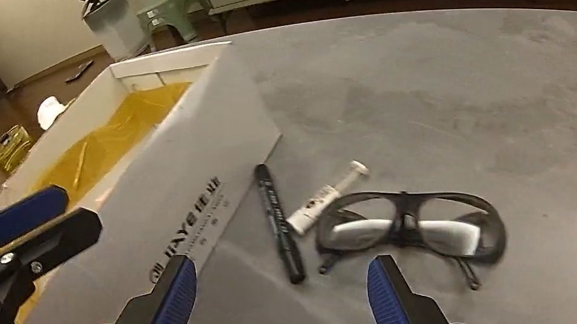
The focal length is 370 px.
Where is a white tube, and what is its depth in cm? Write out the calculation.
Location: (302, 221)
Edges: (293, 228), (364, 165)
Apparent span = sqrt((364 - 293)^2 + (228 - 165)^2) = 95 px
Physical span: about 8.3 cm
Distance = focal length * physical span / apparent span = 370 * 8.3 / 95 = 32.3 cm
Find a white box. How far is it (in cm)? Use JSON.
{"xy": [172, 194], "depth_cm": 27.4}
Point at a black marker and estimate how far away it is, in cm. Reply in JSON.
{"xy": [289, 251], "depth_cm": 28.0}
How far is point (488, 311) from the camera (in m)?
0.199
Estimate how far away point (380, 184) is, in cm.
30.5
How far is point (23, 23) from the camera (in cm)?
297.5
